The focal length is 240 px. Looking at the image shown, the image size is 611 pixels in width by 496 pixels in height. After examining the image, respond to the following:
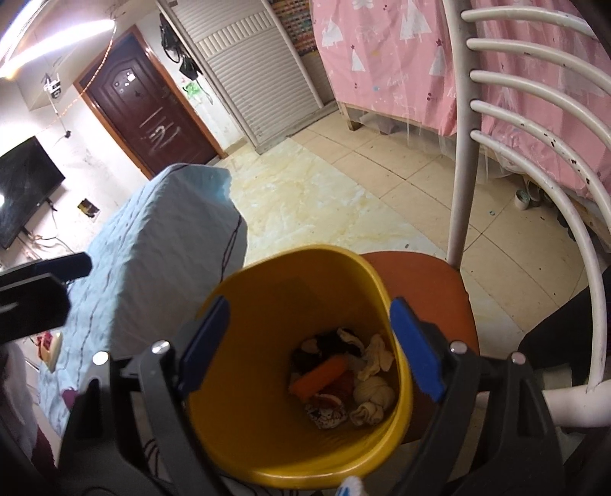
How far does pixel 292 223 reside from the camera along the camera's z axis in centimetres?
129.9

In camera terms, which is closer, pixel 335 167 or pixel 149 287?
pixel 149 287

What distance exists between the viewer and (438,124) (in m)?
0.865

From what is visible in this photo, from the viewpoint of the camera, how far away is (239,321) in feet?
0.944

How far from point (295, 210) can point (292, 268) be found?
1115mm

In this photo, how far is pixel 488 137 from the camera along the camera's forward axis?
7.08 inches

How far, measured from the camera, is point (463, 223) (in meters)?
0.305

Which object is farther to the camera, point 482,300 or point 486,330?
point 482,300

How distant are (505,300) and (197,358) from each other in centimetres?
93.6

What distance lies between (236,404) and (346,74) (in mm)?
1620

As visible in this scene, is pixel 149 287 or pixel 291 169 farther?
pixel 291 169

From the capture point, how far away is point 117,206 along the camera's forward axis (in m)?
1.816

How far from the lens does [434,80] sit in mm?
732

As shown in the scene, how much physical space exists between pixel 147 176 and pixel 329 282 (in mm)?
2843

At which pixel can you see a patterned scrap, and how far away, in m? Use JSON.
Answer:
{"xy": [324, 414], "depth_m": 0.292}

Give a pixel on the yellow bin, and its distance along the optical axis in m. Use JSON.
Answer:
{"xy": [244, 419], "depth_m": 0.222}

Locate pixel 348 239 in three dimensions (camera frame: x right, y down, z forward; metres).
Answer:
(0.176, -0.002, 1.078)

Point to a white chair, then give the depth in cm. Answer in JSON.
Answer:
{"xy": [463, 160], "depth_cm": 23.7}

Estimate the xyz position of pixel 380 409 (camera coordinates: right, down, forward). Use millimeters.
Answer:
(99, 238, 255)

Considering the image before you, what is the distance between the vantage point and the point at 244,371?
0.919 ft
